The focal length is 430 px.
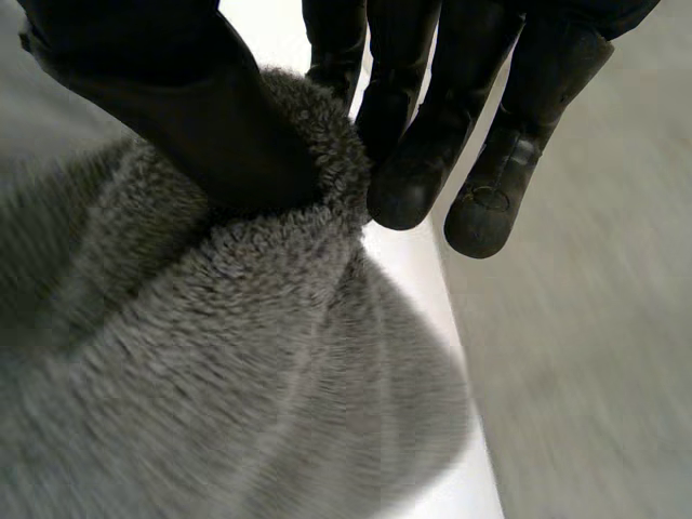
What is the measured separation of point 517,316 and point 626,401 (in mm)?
180

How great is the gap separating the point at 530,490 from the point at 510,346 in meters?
0.199

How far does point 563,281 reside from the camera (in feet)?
2.144

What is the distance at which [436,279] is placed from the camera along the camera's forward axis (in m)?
0.708

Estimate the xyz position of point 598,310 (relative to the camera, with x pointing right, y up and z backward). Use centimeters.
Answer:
(37.2, -8.0, -61.5)

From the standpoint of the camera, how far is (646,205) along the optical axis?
0.626m

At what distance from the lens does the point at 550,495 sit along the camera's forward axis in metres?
0.569

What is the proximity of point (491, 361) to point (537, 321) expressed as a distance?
9.5cm

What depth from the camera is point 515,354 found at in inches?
25.83

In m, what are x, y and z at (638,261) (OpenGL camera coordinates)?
(0.426, -0.007, -0.607)

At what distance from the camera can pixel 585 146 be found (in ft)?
2.315

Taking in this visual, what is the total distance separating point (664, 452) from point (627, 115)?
504mm

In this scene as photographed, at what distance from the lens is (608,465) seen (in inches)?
21.56

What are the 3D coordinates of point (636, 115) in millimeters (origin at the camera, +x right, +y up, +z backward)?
(473, 227, -678)

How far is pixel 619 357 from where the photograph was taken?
58.1cm

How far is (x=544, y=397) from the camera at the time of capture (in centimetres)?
61.4

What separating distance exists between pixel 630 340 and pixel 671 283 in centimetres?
9.5

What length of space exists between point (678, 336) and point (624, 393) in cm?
10.1
